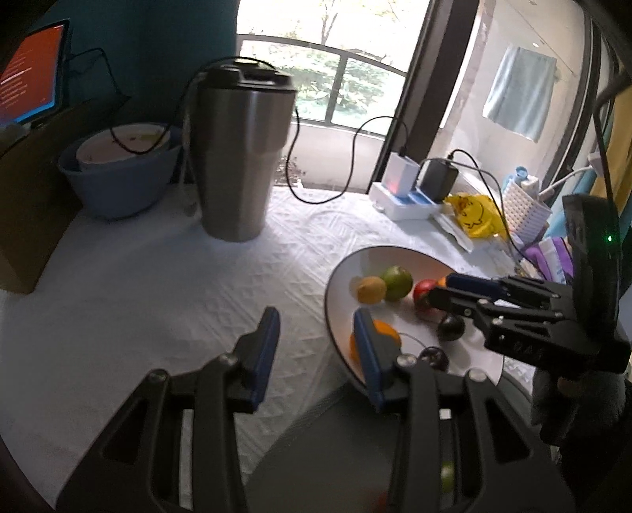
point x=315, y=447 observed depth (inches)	4.6
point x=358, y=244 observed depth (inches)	11.1
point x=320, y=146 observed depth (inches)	67.1
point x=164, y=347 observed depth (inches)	5.5
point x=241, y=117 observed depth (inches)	6.0
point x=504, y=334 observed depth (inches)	3.9
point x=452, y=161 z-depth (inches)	12.3
